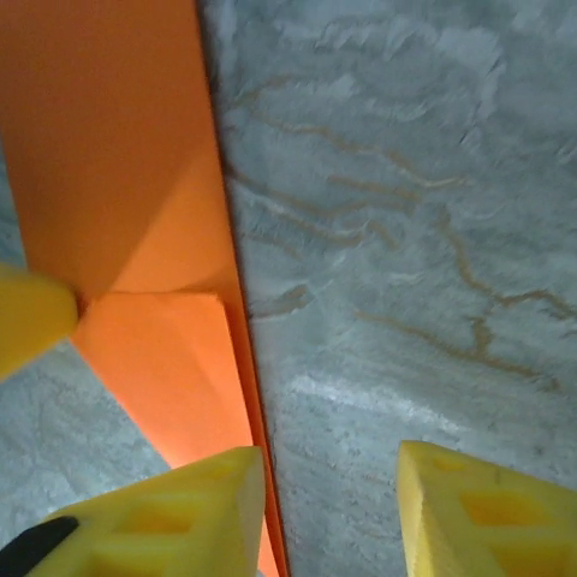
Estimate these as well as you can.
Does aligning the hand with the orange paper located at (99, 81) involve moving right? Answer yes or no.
no
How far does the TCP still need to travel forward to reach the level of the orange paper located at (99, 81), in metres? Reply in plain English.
The forward distance from the fingertips along the tool axis to the orange paper located at (99, 81) is 0.081 metres.
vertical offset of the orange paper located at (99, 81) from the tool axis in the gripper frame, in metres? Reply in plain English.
The up/down move of the end effector in its own frame that lines it up with the orange paper located at (99, 81) is 0.069 metres up.
